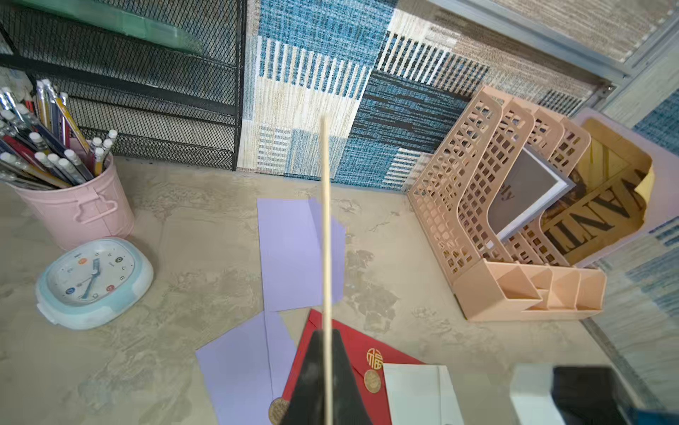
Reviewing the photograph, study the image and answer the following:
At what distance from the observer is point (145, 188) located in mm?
427

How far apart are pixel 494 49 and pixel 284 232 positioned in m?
0.524

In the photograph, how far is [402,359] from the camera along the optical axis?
0.354 meters

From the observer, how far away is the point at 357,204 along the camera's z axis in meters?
0.561

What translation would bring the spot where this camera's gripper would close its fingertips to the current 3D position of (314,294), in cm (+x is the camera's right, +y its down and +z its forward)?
(-2.3, 8.3, 28.6)

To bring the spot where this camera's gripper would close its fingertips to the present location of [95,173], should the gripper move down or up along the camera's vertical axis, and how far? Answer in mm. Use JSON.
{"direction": "up", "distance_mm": 87}

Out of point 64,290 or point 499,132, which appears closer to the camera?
point 64,290

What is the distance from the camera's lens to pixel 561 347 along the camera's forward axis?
0.454m

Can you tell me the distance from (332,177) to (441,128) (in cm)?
28.3

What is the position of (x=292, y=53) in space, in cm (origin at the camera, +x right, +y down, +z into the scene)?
(-6.0, -24.0, 39.9)

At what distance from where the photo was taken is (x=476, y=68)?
480 millimetres

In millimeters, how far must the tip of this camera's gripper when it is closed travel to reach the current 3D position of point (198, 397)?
269

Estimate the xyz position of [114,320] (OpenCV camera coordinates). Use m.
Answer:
(-0.260, 0.131, 0.288)

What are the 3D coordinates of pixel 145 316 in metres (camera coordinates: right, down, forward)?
(-0.232, 0.131, 0.301)

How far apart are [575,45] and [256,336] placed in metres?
0.721

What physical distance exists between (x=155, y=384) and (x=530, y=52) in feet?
2.601

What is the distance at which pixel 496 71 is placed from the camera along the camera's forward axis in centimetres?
49.1

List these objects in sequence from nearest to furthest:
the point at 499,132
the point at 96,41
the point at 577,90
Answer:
1. the point at 96,41
2. the point at 499,132
3. the point at 577,90

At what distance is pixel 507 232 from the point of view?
0.493m

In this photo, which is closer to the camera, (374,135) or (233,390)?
(233,390)

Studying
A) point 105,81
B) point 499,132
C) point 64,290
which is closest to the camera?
point 64,290

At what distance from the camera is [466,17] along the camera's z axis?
383 millimetres

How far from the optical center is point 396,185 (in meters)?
0.659

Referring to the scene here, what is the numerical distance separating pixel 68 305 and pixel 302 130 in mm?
414

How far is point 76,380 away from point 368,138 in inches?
21.99

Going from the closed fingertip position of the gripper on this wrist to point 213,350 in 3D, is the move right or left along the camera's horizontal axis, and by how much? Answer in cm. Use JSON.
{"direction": "left", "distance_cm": 14.4}

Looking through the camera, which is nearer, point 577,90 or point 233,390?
point 233,390
